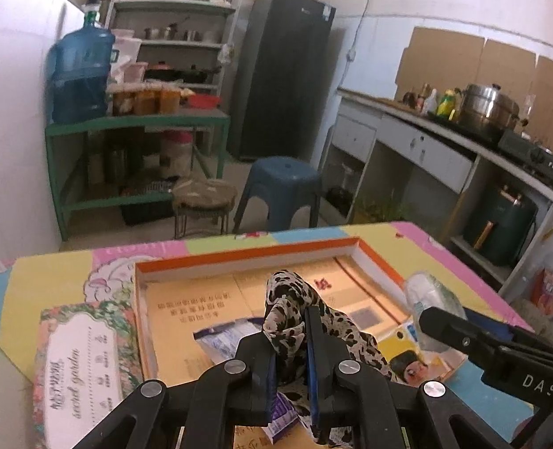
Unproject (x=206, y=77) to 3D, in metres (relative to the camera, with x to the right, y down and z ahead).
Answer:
(-0.591, -1.216, 1.964)

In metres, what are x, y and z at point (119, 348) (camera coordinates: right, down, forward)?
(-0.106, 0.079, 0.146)

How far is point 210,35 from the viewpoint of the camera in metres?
1.876

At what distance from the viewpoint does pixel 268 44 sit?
1747mm

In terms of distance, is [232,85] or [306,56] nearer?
[306,56]

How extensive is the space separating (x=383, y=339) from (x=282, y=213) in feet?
2.901

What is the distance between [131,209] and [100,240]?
0.248 meters

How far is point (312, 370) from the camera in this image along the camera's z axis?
0.077m

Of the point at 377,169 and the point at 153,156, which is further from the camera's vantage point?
the point at 153,156

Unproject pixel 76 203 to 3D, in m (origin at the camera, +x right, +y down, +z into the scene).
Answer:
(-0.961, -0.117, 1.048)

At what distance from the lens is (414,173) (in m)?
1.337

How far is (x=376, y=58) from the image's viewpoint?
1.674 meters

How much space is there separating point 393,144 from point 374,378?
116.8cm

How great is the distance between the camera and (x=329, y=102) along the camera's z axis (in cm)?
217.4

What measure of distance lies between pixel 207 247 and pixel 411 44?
1.880m

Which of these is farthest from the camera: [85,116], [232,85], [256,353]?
[232,85]

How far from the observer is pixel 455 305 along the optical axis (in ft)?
0.545

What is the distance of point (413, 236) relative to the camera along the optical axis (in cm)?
50.0

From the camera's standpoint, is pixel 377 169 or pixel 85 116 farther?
pixel 377 169

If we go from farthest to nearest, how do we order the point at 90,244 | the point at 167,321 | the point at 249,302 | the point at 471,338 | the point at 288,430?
the point at 90,244 > the point at 249,302 > the point at 167,321 > the point at 288,430 > the point at 471,338

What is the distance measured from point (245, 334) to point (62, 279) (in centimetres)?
23.1

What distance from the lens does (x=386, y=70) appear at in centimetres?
161.8

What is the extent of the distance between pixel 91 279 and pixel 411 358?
0.349 meters
